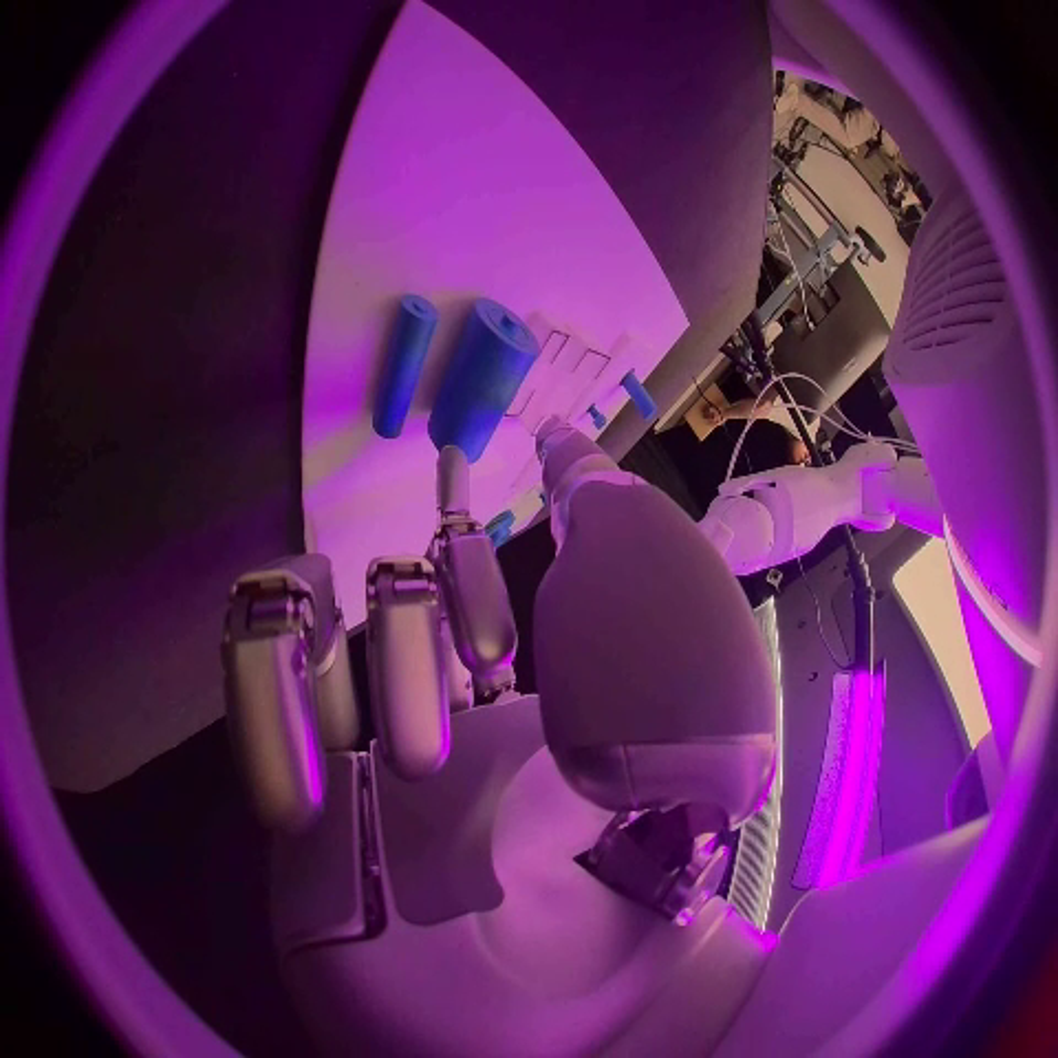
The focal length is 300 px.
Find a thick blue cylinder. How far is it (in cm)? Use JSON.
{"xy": [494, 353], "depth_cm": 10.6}
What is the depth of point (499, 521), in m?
0.376
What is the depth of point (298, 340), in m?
0.078
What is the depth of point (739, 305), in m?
0.394
